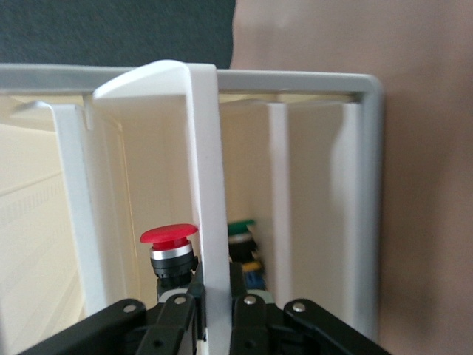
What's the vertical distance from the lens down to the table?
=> 18.2 centimeters
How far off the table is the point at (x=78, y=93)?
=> 21.6 centimeters
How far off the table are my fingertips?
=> 14.9 centimeters
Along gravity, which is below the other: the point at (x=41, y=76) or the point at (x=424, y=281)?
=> the point at (x=424, y=281)
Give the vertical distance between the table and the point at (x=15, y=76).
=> 24.3 centimeters
